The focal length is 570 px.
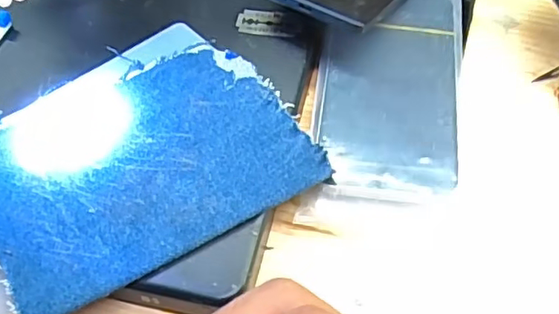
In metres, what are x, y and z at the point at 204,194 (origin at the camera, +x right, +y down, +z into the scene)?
(-0.038, 0.019, 0.287)

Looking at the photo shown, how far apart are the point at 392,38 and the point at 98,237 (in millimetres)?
209

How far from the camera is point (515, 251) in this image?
0.931ft

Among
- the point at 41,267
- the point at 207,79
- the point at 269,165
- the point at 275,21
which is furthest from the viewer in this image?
the point at 275,21

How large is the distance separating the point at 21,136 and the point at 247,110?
12.5 cm

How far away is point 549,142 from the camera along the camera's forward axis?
0.329 meters

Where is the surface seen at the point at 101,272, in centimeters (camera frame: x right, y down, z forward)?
(-8.3, 5.4, 26.3)

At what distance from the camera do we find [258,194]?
287mm

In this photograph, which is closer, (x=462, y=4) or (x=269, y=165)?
(x=269, y=165)

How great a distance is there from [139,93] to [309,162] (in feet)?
0.354

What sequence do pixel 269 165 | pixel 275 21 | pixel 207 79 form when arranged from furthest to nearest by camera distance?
1. pixel 275 21
2. pixel 207 79
3. pixel 269 165

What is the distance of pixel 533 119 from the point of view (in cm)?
33.9

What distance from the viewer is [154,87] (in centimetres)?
32.9

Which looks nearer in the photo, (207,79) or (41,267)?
(41,267)

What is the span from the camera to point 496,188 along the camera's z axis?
0.305m

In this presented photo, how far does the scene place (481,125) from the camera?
0.333m

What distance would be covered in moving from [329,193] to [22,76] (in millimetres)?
222

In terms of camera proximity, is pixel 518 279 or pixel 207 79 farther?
pixel 207 79

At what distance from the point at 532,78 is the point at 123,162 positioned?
25.4cm

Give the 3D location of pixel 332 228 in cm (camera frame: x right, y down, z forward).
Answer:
(2.8, 3.8, 29.8)

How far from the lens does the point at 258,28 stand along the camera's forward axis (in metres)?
0.361

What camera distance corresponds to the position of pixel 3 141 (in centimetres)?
31.0

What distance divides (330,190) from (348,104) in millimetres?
58
